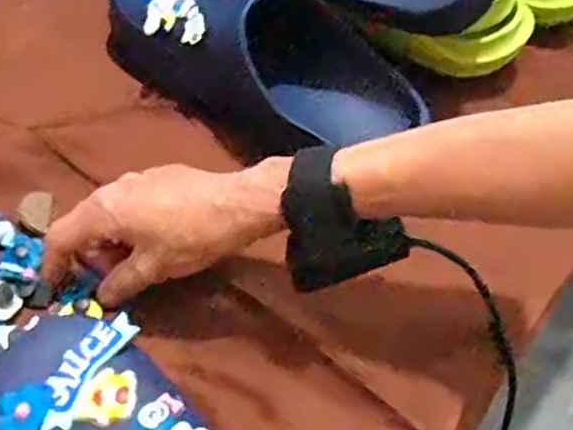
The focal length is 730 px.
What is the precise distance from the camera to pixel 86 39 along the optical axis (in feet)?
1.876

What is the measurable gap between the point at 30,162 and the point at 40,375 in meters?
0.180

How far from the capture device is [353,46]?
19.35 inches

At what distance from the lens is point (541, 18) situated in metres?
0.558

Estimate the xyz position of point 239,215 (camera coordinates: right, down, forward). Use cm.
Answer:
(-2.4, 0.0, 38.9)

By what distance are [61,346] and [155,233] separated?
73 millimetres

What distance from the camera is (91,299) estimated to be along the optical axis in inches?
17.85

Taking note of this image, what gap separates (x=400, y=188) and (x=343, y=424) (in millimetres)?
142

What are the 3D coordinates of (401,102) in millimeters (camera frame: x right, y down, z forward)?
(81, -79, 501)

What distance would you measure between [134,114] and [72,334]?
8.15 inches

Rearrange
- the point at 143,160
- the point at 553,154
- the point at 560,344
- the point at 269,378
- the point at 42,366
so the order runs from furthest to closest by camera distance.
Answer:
the point at 560,344
the point at 143,160
the point at 269,378
the point at 42,366
the point at 553,154

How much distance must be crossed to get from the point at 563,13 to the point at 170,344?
39.2 centimetres

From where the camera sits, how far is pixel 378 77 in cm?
49.9

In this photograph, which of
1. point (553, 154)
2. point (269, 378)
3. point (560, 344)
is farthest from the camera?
point (560, 344)

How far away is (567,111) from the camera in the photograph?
0.326m

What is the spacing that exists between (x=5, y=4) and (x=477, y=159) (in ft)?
1.379

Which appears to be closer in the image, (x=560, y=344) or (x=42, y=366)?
(x=42, y=366)

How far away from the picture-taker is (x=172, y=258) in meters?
0.408

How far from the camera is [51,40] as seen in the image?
57.2cm

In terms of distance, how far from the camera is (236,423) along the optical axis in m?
0.412

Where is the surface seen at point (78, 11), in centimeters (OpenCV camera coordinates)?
(-16.4, -16.2, 58.0)

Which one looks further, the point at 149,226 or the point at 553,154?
the point at 149,226

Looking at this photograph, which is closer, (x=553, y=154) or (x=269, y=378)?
(x=553, y=154)
